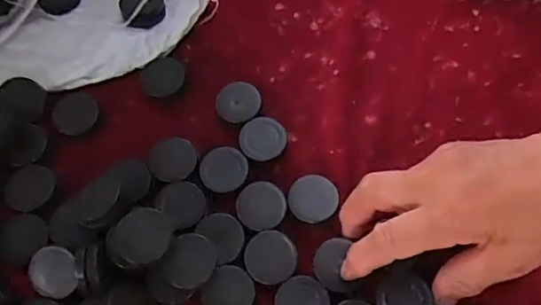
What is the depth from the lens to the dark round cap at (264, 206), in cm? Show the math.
Edges: (235, 206), (286, 206)
Actual size parallel to the image plane: about 3.3 cm
Apparent size = 286 - 235 = 51 px
Focal length: about 510 px
Depth = focal length * actual size / apparent size = 510 * 3.3 / 51 = 33.0 cm
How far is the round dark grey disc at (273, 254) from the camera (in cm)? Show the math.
Edges: (270, 229), (270, 285)
Actual size parallel to the image plane: about 3.4 cm
Apparent size = 285 - 229 = 56 px
Depth = focal length * actual size / apparent size = 510 * 3.4 / 56 = 31.0 cm
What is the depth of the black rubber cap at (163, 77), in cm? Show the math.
Edges: (140, 77), (185, 77)
Actual size parallel to the image plane: about 3.3 cm
Apparent size = 185 - 140 = 45 px
Depth = focal length * actual size / apparent size = 510 * 3.3 / 45 = 37.4 cm
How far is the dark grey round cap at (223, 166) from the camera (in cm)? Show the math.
Edges: (199, 169), (248, 169)
Actual size parallel to the image plane: about 3.3 cm
Apparent size = 248 - 199 = 49 px
Depth = focal length * actual size / apparent size = 510 * 3.3 / 49 = 34.3 cm
